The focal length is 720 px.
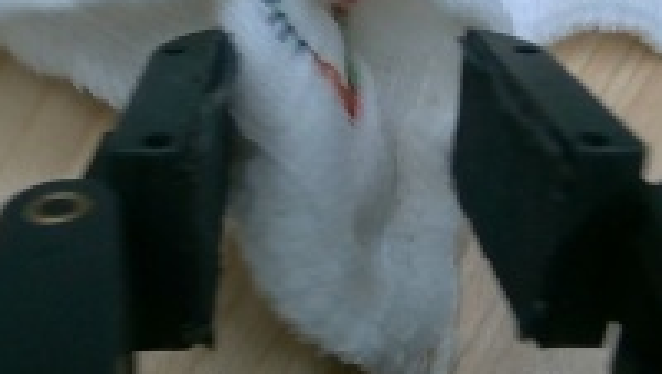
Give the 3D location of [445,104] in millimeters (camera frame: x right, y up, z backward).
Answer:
(17, 13, -108)

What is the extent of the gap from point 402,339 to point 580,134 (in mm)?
49

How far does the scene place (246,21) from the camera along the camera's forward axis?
0.094m

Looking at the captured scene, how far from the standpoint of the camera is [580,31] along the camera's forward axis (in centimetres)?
13.4

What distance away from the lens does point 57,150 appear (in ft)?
0.386

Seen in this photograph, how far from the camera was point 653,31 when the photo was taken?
13.4 cm

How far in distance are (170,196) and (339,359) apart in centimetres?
4.8

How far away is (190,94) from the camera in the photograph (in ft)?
0.262

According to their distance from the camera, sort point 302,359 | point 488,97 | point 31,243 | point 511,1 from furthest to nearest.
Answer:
1. point 511,1
2. point 302,359
3. point 488,97
4. point 31,243

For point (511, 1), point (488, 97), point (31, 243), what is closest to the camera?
point (31, 243)

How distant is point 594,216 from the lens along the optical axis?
7.2cm

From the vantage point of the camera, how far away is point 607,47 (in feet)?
0.435

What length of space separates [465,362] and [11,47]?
3.54 inches

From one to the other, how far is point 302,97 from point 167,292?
3.2cm

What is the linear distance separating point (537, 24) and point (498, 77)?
0.054 meters

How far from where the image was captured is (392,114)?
0.345ft

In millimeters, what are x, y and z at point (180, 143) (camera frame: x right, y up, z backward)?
(-15, 4, -71)

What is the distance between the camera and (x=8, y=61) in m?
0.123

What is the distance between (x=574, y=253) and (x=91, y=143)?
0.079 meters

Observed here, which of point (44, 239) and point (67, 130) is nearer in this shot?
point (44, 239)

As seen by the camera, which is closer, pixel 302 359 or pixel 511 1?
pixel 302 359

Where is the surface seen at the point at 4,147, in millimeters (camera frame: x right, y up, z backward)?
(-54, 7, -117)

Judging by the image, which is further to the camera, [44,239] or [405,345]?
[405,345]
